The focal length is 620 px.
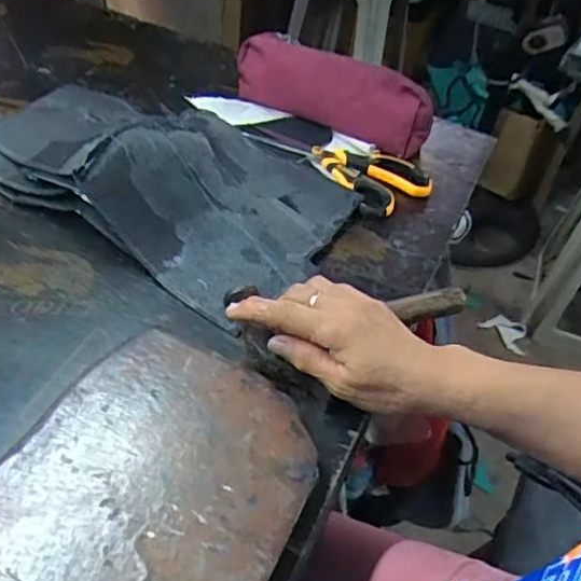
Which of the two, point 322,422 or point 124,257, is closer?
point 322,422

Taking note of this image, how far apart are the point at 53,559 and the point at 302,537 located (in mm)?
141

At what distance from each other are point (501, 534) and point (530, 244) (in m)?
1.220

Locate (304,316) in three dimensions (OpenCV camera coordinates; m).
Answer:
(0.010, 0.018, 0.418)

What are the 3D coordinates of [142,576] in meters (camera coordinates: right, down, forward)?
(-0.079, 0.153, 0.330)

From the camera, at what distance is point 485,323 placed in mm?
1490

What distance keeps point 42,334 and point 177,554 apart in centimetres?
21.1

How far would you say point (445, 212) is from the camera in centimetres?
61.6

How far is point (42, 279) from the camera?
0.507 metres

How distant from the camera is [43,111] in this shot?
64.1cm

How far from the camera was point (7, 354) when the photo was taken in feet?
1.488

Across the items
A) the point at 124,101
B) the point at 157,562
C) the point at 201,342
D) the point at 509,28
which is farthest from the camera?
the point at 509,28

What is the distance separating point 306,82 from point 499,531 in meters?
0.531

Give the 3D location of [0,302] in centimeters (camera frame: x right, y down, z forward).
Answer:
(-22.4, 0.9, 48.5)

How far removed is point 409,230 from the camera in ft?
1.916

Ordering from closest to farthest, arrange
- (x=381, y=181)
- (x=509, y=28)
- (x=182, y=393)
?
(x=182, y=393) < (x=381, y=181) < (x=509, y=28)

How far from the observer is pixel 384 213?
1.940 feet

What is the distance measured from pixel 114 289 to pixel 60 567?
23.0 cm

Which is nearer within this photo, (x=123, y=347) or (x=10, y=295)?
(x=123, y=347)

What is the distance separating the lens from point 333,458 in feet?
1.360

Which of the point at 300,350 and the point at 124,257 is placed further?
the point at 124,257

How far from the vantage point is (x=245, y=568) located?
1.106 feet

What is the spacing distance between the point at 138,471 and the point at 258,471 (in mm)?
72
